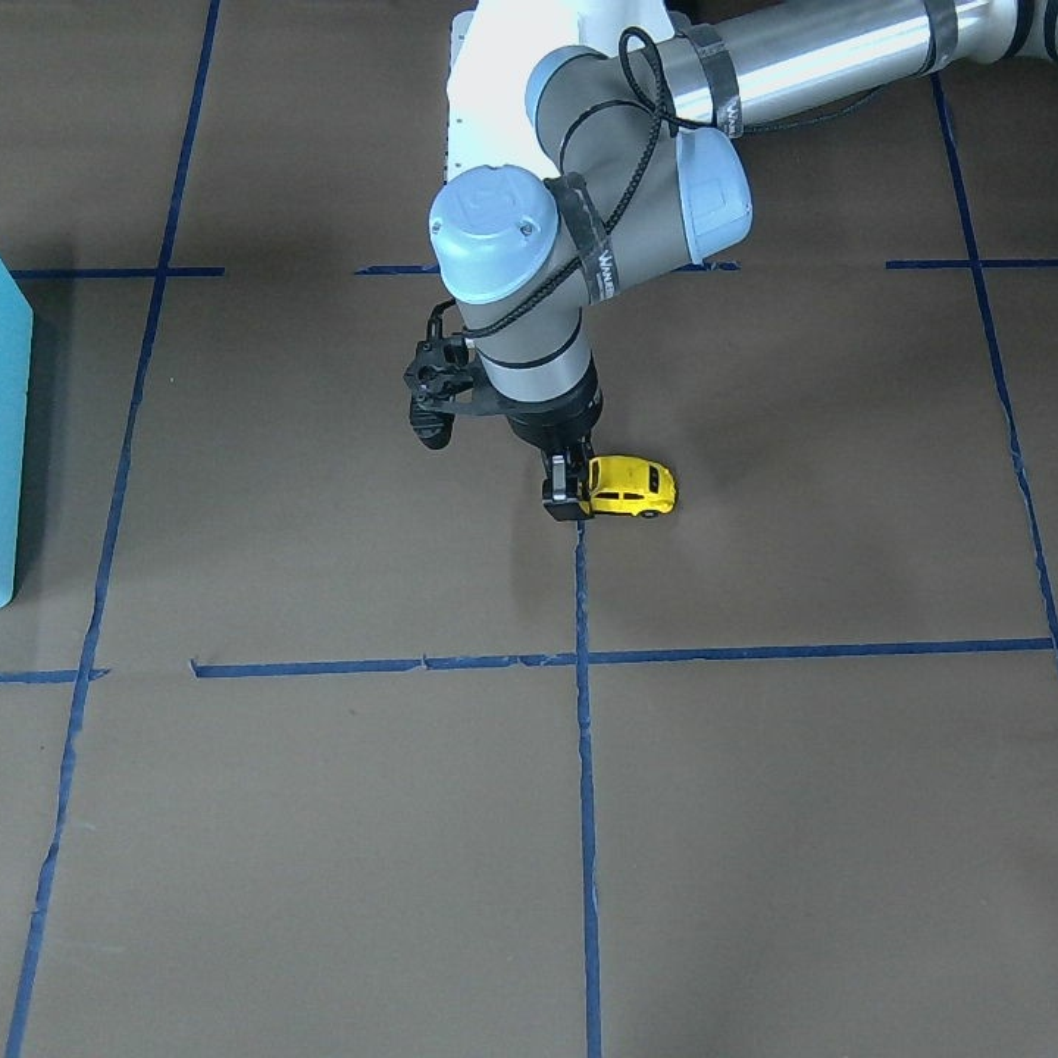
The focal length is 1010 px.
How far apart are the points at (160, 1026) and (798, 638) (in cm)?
55.2
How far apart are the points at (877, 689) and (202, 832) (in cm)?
53.8
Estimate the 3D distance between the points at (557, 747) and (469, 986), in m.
0.183
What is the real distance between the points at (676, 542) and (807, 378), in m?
0.213
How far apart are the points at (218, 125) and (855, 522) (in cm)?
77.1
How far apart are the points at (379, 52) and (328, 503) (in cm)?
54.6
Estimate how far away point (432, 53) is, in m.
1.100
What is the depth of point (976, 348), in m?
0.976
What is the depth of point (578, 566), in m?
0.865
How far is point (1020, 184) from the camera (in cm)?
106.1
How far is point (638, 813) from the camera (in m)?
0.783
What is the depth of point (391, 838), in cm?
77.3
